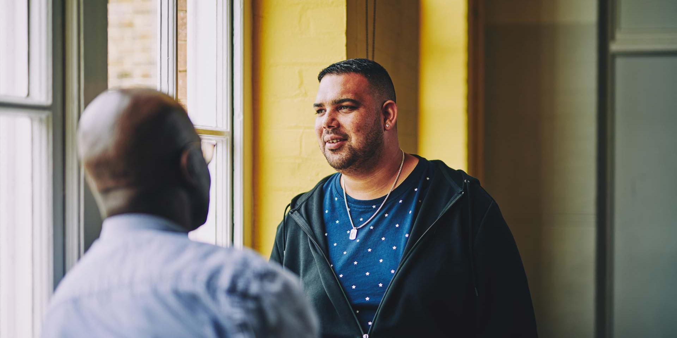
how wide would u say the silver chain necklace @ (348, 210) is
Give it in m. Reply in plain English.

It's about 0.12 m across.

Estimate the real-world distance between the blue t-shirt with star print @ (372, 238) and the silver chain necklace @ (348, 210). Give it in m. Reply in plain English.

Just about 0.11 m.

